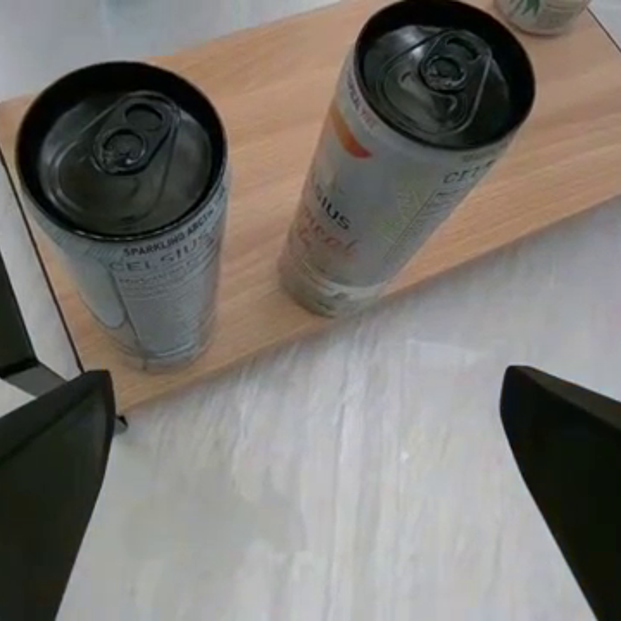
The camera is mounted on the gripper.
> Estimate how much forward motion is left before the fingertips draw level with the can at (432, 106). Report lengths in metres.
approximately 0.077 metres
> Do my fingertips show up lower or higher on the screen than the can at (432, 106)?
lower
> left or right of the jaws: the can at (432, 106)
right
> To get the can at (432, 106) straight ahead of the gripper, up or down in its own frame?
up
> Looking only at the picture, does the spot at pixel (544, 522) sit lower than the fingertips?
yes
